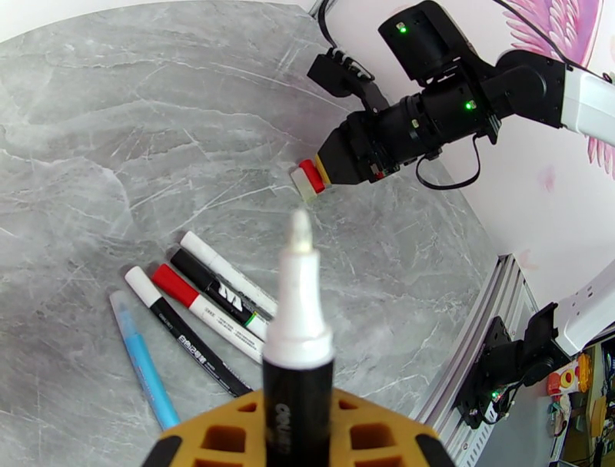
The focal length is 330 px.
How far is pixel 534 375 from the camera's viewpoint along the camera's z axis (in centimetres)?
29.2

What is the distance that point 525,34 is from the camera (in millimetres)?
388

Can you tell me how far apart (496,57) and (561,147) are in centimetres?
21.7

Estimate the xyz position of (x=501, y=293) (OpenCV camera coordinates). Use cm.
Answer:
(37.2, 9.6, 50.0)

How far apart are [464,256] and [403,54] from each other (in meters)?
0.358

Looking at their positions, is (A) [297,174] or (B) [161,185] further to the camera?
(A) [297,174]

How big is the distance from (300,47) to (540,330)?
590 millimetres

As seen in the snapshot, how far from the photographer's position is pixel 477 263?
1.618 ft

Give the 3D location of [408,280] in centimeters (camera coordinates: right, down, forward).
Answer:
(13.5, 4.8, 38.4)

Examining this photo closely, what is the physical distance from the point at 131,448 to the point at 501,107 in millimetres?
388

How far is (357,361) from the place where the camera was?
301 millimetres

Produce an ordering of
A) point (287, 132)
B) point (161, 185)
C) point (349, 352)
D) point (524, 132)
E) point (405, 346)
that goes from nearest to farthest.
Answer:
point (161, 185) < point (349, 352) < point (405, 346) < point (287, 132) < point (524, 132)

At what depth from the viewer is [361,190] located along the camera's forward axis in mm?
408

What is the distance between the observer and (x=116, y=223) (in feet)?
0.787

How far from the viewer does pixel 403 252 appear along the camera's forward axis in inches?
15.79

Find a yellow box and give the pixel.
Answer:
(585, 372)

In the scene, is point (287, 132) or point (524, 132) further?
point (524, 132)

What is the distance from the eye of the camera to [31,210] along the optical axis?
19.9cm
